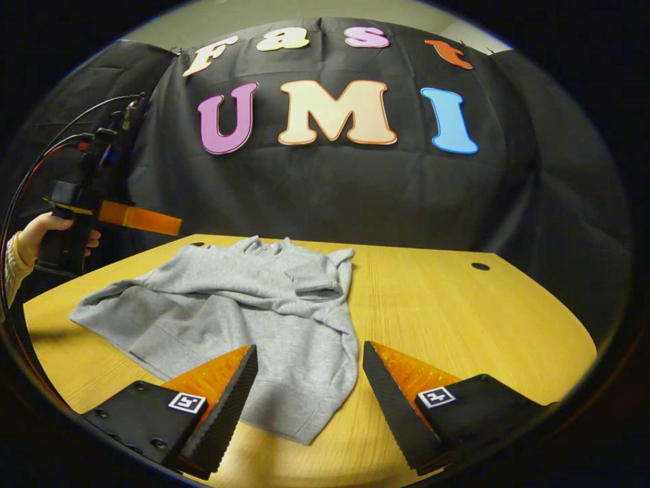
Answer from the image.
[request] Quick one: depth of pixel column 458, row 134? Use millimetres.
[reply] approx. 538 millimetres
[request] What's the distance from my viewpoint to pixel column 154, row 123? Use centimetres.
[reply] approx. 67.5 centimetres
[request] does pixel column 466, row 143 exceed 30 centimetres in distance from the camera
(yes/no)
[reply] yes
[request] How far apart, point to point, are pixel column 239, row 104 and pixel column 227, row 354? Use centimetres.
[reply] approx. 86.7 centimetres
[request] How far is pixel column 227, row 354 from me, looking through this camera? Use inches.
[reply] approx. 4.5 inches
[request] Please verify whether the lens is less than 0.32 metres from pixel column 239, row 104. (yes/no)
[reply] no
